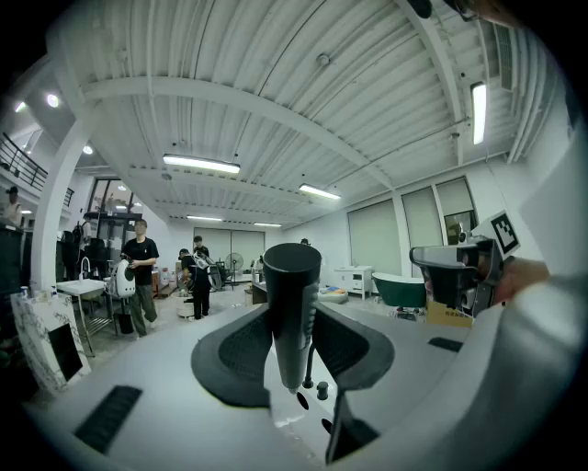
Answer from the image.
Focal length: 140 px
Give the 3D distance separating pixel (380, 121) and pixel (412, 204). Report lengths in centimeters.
236.9 centimeters
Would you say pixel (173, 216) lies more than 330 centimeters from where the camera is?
yes
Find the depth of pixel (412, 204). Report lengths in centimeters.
275.7 centimeters
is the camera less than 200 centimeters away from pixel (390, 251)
no
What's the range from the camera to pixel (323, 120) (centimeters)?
150.1 centimeters
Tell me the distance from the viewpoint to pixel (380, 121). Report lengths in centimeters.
139.5 centimeters
